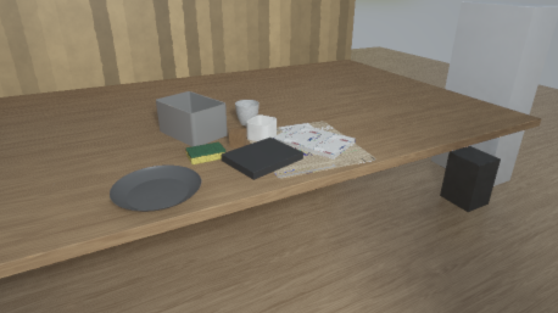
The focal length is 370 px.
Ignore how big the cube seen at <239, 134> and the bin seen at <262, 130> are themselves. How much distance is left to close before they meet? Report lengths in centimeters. 1.5
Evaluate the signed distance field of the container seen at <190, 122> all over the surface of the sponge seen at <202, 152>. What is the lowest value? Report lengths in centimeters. 4.3
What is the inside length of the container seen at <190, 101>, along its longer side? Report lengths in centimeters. 17.5
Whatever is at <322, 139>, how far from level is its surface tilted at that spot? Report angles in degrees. 0
